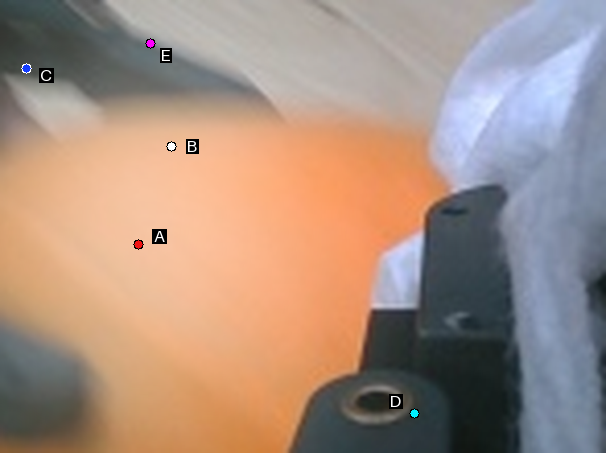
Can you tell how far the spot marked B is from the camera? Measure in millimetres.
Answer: 154 mm.
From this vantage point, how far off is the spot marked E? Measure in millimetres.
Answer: 186 mm.
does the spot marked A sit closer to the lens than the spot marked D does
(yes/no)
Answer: No.
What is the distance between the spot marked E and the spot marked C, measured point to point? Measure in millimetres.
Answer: 25 mm.
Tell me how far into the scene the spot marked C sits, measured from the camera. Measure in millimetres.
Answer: 189 mm.
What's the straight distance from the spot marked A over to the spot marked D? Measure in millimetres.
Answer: 87 mm.
